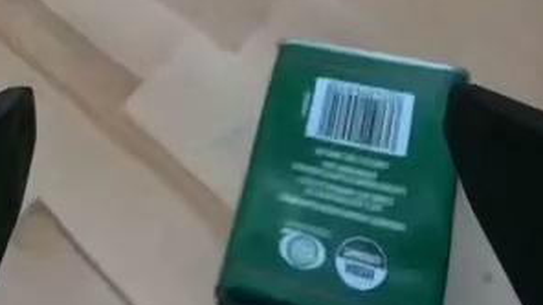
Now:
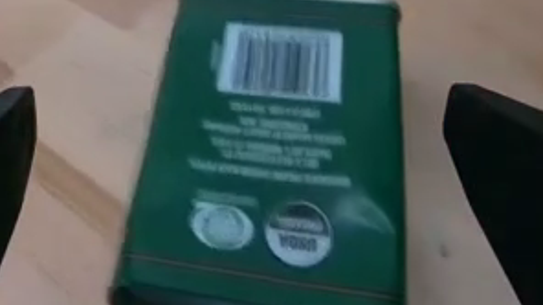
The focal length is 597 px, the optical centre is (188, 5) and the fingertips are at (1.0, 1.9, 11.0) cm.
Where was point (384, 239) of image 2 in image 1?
[428, 276]
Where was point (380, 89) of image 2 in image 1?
[439, 148]
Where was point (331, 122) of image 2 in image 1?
[396, 173]
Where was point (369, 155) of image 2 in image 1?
[424, 205]
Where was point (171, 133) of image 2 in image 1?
[267, 168]
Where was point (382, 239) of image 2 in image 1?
[426, 276]
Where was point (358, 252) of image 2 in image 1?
[406, 284]
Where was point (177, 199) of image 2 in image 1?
[268, 224]
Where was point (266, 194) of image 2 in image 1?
[338, 229]
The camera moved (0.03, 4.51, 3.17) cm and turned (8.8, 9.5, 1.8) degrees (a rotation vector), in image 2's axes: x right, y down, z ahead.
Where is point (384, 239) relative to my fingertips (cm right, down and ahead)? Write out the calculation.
Same point in image 1: (428, 276)
Lens distortion: small
Without the rotation = (428, 276) rotated by (-8.8, -9.5, -1.8) degrees = (344, 370)
Shift in y = 370 - 239 = 131 px
Pixels from centre = 370 - 5 = 365 px
Depth = (focal length * move down - pixels from centre * move ahead) / shift = (597 * 4.51 - 365 * 3.17) / 131 = (2692.47 - 1157.05) / 131 = 1535.42 / 131 = 11.7 cm
Right of the camera = (x - centre x) * depth / focal length = (384 - 188) * 11.7 / 597 = 3.8 cm
Down from the camera = (y - centre y) * depth / focal length = (239 - 5) * 11.7 / 597 = 4.6 cm
From the fingertips = (right, down, depth) - fingertips = (3.8, 4.6, 11.7) - (1.0, 1.9, 11.0) = (2.8, 2.7, 0.7) cm
Between the fingers? no
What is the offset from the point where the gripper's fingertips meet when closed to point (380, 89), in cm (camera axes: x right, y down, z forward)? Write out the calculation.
Same point in image 1: (439, 148)
Lens distortion: small
Without the rotation = (439, 148) rotated by (-8.8, -9.5, -1.8) degrees = (344, 232)
Shift in y = 232 - 89 = 143 px
Pixels from centre = 232 - 5 = 227 px
Depth = (focal length * move down - pixels from centre * move ahead) / shift = (597 * 4.51 - 227 * 3.17) / 143 = (2692.47 - 719.59) / 143 = 1972.88 / 143 = 13.8 cm
Right of the camera = (x - centre x) * depth / focal length = (380 - 188) * 13.8 / 597 = 4.4 cm
Down from the camera = (y - centre y) * depth / focal length = (89 - 5) * 13.8 / 597 = 1.9 cm
From the fingertips = (right, down, depth) - fingertips = (4.4, 1.9, 13.8) - (1.0, 1.9, 11.0) = (3.4, 0.0, 2.8) cm
Between the fingers? no
